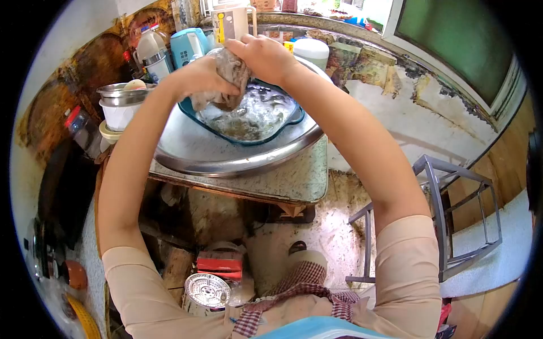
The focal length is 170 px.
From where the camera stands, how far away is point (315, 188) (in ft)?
1.107

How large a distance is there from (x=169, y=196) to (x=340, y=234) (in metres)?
1.067

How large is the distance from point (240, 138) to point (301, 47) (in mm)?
343

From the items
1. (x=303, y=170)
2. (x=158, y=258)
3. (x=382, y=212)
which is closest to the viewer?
(x=382, y=212)

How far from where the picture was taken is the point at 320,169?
0.358 metres

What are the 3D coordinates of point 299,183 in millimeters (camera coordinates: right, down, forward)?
(48, 22, 343)

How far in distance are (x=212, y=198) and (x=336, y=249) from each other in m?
0.861

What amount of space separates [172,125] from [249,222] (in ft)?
2.494

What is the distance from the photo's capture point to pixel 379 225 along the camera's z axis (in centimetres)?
17.5

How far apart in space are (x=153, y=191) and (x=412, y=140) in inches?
62.32

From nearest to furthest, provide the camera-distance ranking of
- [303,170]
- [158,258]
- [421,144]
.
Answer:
[303,170]
[158,258]
[421,144]

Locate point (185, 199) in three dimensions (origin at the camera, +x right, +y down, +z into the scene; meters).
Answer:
(-0.596, 0.179, 1.039)

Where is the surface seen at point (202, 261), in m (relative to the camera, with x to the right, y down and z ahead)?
(-0.309, 0.376, 0.622)

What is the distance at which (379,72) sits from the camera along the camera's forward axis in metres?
0.528

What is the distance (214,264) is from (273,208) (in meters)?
0.440

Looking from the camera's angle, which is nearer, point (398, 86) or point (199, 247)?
point (398, 86)

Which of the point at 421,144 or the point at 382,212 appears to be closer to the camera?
the point at 382,212

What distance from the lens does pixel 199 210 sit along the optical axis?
1.052 meters

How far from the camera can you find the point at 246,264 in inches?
34.66

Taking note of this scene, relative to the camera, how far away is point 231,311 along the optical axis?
201 mm

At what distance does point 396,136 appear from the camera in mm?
802

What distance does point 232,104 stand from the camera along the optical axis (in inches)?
11.11
